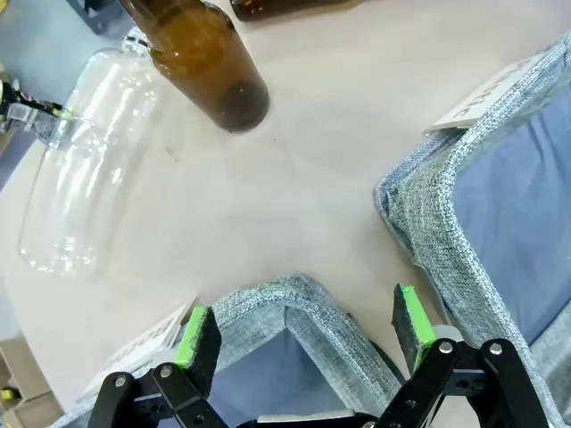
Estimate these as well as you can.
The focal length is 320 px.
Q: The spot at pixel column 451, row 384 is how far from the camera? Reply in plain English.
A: The depth is 8.6 centimeters.
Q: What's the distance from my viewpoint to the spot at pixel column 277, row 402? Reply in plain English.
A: 23.8 centimeters.
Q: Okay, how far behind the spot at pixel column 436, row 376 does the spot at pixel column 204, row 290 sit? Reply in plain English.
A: The spot at pixel column 204, row 290 is 18.4 centimeters farther back.
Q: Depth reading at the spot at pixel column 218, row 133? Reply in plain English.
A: I'd estimate 27.1 centimeters.
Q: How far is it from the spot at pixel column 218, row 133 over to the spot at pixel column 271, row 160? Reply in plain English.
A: It's about 5.6 centimeters.
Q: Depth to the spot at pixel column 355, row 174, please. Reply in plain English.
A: It's about 24.8 centimeters away.
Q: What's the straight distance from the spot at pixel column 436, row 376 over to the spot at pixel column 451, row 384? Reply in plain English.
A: Close to 1.8 centimeters.
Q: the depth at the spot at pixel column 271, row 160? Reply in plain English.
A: I'd estimate 26.1 centimeters.
